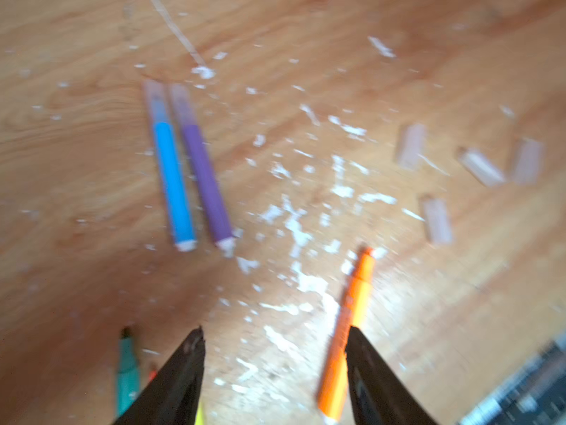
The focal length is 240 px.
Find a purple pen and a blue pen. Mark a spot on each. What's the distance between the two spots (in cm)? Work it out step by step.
Purple pen: at (209, 192), depth ≈ 19.0 cm
Blue pen: at (162, 130), depth ≈ 19.2 cm
Offset across the image ≈ 6.1 cm
Depth offset = 19.2 - 19.0 = 0.2 cm
Total distance = √(offset across the image² + depth offset²) = √(6.1² + 0.2²) = 6.1 cm
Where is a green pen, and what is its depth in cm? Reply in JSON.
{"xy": [127, 377], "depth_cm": 16.4}
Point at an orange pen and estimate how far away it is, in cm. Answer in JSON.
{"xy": [356, 300], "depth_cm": 18.7}
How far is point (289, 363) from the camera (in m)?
0.186
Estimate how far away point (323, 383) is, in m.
0.186
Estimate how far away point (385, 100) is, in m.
0.229
